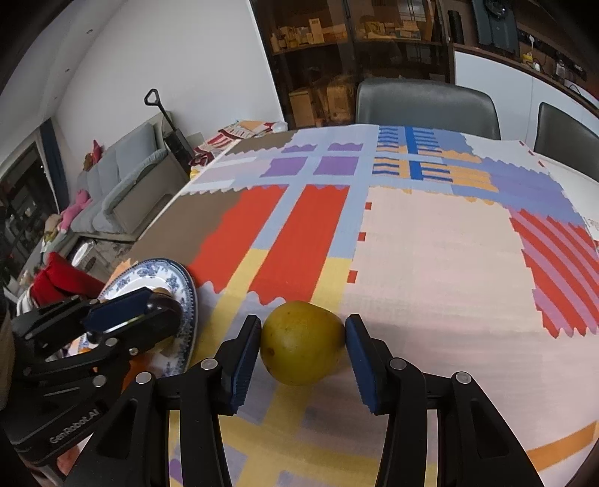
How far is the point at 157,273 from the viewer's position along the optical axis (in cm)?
23.9

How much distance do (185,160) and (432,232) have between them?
75.61 inches

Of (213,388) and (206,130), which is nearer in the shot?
(213,388)

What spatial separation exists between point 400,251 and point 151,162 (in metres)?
1.953

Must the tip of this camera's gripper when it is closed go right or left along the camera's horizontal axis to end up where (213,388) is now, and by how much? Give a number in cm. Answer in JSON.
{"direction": "left", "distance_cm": 3.3}

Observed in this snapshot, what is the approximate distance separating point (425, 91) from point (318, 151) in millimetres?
329

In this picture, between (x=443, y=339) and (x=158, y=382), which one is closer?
(x=158, y=382)

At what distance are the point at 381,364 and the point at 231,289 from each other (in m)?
0.171

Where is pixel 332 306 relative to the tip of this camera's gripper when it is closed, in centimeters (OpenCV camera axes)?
(2.2, 0.2, 5.2)

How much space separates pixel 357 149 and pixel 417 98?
0.832 ft

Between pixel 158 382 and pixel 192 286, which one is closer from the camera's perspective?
pixel 158 382

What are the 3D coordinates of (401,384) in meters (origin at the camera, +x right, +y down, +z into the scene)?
(0.033, 0.042, 0.063)

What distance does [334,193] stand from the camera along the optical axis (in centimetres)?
28.2

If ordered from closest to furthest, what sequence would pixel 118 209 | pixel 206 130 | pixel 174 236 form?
pixel 174 236
pixel 118 209
pixel 206 130

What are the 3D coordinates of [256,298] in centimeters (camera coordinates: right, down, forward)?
(-4.2, 3.5, 20.2)

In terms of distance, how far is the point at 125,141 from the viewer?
1553 mm

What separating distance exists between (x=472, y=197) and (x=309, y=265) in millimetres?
226

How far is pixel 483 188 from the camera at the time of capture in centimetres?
23.6

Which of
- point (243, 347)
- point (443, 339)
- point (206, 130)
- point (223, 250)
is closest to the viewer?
point (243, 347)

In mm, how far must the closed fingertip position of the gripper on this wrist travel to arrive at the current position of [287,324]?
25

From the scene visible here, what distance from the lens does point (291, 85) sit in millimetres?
968

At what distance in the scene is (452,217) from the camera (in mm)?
215

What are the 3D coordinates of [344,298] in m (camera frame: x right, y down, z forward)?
(0.033, 0.032, 0.184)

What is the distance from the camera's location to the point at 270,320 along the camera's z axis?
11.3cm

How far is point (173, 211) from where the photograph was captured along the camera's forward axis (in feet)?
1.172

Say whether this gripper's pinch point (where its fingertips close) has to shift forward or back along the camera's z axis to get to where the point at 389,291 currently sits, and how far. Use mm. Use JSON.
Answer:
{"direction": "forward", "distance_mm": 49}

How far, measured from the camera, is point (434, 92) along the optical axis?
36.8 cm
